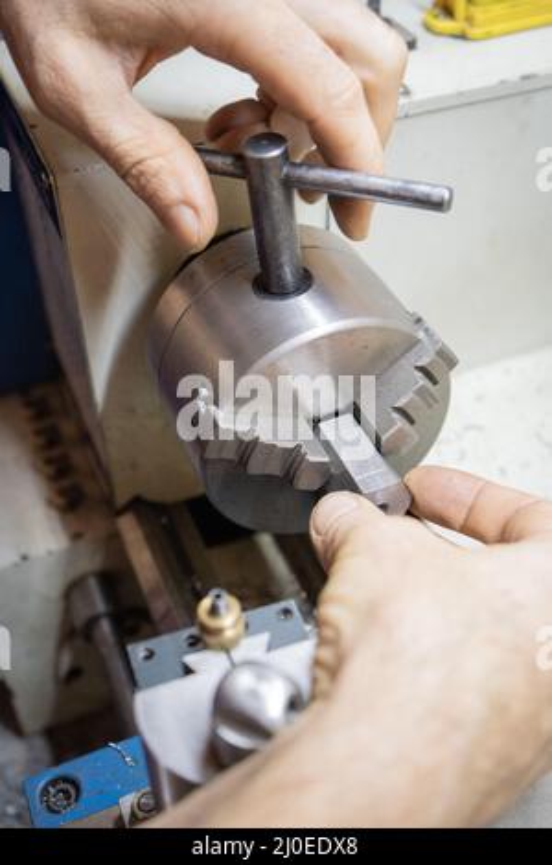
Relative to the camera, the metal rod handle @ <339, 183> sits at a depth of 0.499 m.
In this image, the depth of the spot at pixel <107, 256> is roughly 0.585 m.
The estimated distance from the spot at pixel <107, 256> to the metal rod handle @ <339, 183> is 0.125 m.
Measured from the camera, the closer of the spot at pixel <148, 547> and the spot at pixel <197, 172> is the spot at pixel <197, 172>.
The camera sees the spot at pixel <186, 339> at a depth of 0.554 m.
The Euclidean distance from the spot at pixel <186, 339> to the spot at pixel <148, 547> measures 0.158 m.
